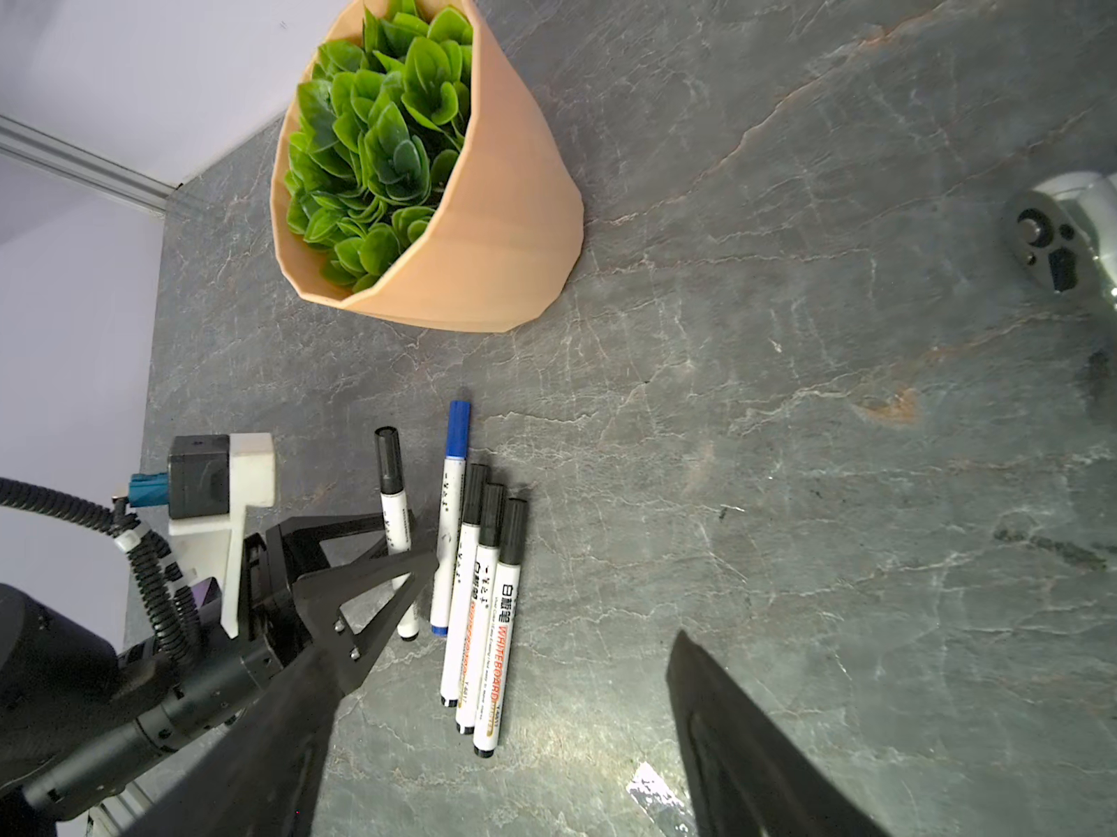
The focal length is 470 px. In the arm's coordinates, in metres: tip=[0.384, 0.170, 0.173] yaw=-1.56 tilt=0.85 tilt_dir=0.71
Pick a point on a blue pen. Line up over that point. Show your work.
Blue pen: at (450, 522)
Spot straight below the gripper: (695, 558)
Error right in the image ≈ -0.143 m
Error up in the image ≈ 0.011 m
Image right, in the arm's axes = (cos(yaw), sin(yaw)) = (cos(-1.56), sin(-1.56)) = (0.011, -1.000)
Image up, in the arm's axes = (-sin(yaw), cos(yaw)) = (1.000, 0.011)
Move = error right * image right + error up * image up = -0.143 * (0.011, -1.000) + 0.011 * (1.000, 0.011) = (0.009, 0.143) m
Target = tip + move = (0.384, 0.170) + (0.009, 0.143) = (0.393, 0.313) m
Distance to move = sqrt(0.009^2 + 0.143^2) = 0.143 m
Lined up to begin with (within 0.02 m)? 0.143 >= 0.02, so no
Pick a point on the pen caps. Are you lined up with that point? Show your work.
Pen caps: at (490, 515)
Spot straight below the gripper: (695, 558)
Error right in the image ≈ -0.111 m
Error up in the image ≈ 0.016 m
Image right, in the arm's axes = (cos(yaw), sin(yaw)) = (cos(-1.56), sin(-1.56)) = (0.011, -1.000)
Image up, in the arm's axes = (-sin(yaw), cos(yaw)) = (1.000, 0.011)
Move = error right * image right + error up * image up = -0.111 * (0.011, -1.000) + 0.016 * (1.000, 0.011) = (0.015, 0.111) m
Target = tip + move = (0.384, 0.170) + (0.015, 0.111) = (0.399, 0.281) m
Distance to move = sqrt(0.015^2 + 0.111^2) = 0.112 m
Lined up (within 0.02 m)? 0.112 >= 0.02, so no
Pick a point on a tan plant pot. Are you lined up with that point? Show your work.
Tan plant pot: at (478, 217)
Spot straight below the gripper: (695, 558)
Error right in the image ≈ -0.047 m
Error up in the image ≈ 0.130 m
Image right, in the arm's axes = (cos(yaw), sin(yaw)) = (cos(-1.56), sin(-1.56)) = (0.011, -1.000)
Image up, in the arm's axes = (-sin(yaw), cos(yaw)) = (1.000, 0.011)
Move = error right * image right + error up * image up = -0.047 * (0.011, -1.000) + 0.130 * (1.000, 0.011) = (0.129, 0.048) m
Target = tip + move = (0.384, 0.170) + (0.129, 0.048) = (0.513, 0.218) m
Distance to move = sqrt(0.129^2 + 0.048^2) = 0.138 m
Lined up (within 0.02 m)? 0.138 >= 0.02, so no
